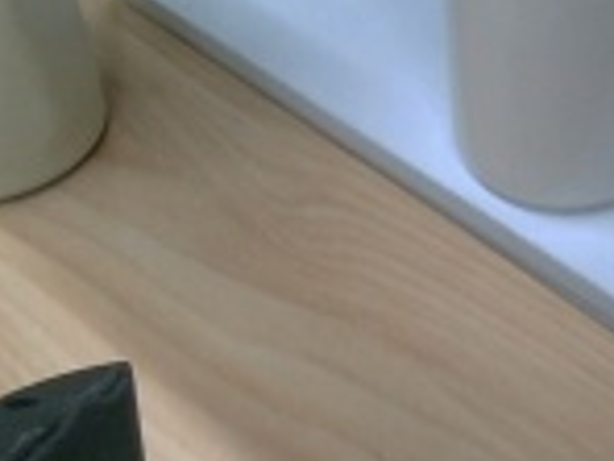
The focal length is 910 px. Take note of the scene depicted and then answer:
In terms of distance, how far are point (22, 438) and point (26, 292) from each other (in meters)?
0.21

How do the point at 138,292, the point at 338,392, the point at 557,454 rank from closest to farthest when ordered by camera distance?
the point at 557,454, the point at 338,392, the point at 138,292

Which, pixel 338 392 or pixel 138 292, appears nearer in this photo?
pixel 338 392

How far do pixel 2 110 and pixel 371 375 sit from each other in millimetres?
130

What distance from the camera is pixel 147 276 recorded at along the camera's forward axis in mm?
275

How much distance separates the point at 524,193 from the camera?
24.4 cm

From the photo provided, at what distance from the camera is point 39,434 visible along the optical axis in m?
0.07

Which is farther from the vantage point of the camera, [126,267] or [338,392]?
[126,267]

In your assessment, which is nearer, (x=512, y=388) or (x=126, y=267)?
(x=512, y=388)

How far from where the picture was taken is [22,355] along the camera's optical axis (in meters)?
0.26

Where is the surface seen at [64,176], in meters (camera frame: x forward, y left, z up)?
(0.309, 0.073, 0.016)

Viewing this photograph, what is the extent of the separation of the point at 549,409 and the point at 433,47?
135mm

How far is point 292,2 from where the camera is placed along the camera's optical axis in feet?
1.09

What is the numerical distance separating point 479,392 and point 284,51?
0.459 ft

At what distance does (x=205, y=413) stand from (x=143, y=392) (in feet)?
0.06

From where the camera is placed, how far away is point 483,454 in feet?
0.72

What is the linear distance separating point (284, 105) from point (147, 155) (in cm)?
4.7

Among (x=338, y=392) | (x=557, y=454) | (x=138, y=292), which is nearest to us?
(x=557, y=454)

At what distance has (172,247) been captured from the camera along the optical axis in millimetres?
282

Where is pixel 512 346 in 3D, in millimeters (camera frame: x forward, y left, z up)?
(240, -56, -31)

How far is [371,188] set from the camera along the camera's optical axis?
0.29 meters

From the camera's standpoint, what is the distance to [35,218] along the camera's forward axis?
11.73 inches

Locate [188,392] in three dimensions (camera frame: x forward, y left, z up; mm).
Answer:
(245, 30, -43)
